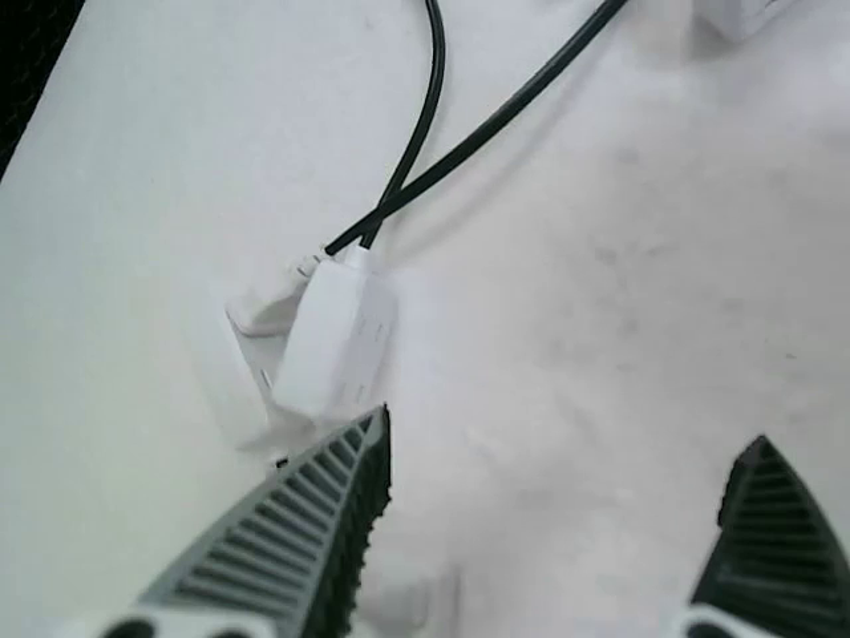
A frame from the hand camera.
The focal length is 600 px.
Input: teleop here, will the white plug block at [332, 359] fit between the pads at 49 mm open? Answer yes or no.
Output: yes
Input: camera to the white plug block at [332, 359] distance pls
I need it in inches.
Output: 7.8 in
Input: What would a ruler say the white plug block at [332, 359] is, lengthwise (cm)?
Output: 6.1 cm
